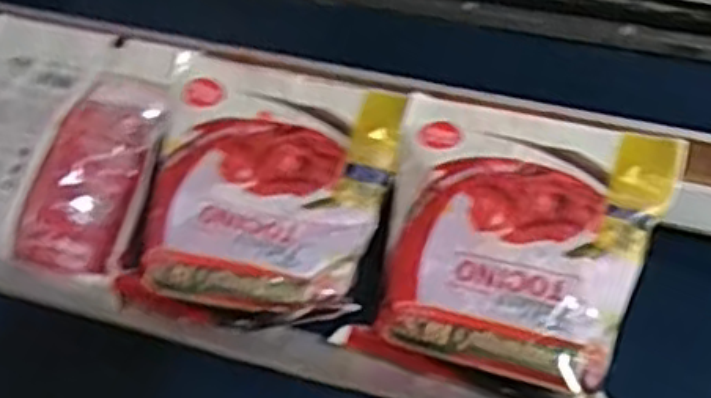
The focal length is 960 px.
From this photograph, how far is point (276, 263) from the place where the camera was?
1.646ft

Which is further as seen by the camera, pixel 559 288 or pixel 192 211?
pixel 192 211

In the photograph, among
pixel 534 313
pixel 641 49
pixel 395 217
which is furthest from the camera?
pixel 641 49

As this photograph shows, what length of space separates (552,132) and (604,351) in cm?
12.5

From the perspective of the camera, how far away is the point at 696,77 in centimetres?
55.0

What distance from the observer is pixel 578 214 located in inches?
18.94

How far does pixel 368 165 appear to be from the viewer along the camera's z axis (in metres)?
0.536

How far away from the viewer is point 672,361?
0.477 metres

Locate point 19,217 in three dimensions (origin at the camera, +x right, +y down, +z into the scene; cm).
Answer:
(-18.9, 1.1, 54.8)

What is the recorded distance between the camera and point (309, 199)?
523 millimetres

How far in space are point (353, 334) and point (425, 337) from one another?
4.6 cm

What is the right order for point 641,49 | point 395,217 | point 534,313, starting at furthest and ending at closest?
point 641,49 > point 395,217 > point 534,313

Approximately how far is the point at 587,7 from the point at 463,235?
0.646ft

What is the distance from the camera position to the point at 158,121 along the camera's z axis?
0.571 meters

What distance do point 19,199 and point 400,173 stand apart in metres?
0.218

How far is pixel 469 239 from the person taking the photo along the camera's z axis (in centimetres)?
48.1

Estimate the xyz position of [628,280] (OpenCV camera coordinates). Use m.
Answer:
(0.136, 0.041, 0.472)

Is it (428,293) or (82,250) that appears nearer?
(428,293)

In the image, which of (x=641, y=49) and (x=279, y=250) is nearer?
(x=279, y=250)

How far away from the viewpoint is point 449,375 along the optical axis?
0.487 metres

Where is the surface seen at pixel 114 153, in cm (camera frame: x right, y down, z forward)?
(-14.0, -2.6, 56.0)

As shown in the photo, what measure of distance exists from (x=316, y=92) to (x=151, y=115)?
0.101 metres

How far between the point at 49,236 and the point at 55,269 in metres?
0.019
